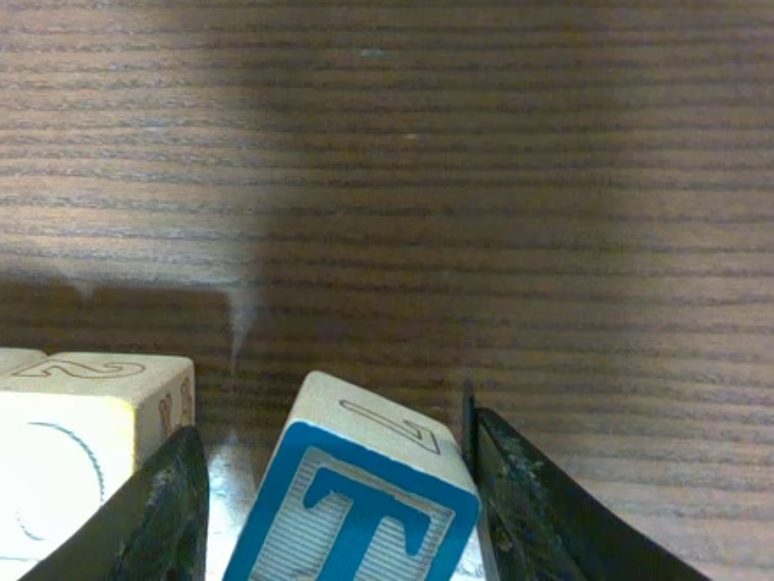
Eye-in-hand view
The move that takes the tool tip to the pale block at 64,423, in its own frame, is 0.037 metres left, 0.015 metres up and 0.006 metres back.
